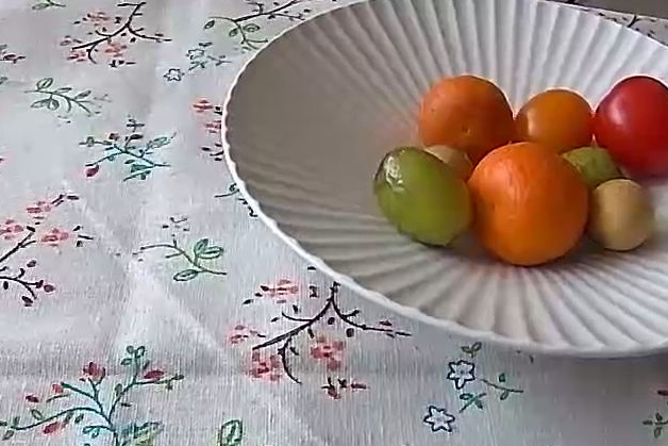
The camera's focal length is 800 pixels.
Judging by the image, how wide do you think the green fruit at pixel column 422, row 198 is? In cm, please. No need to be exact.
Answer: 3
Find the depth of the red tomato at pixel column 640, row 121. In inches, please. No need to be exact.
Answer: 11
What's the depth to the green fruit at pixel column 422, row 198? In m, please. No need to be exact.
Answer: 0.25
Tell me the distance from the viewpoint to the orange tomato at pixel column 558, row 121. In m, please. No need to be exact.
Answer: 0.29
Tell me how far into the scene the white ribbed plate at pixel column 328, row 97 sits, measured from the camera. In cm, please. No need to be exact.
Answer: 31
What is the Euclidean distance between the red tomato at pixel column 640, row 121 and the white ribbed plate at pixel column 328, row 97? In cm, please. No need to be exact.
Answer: 12
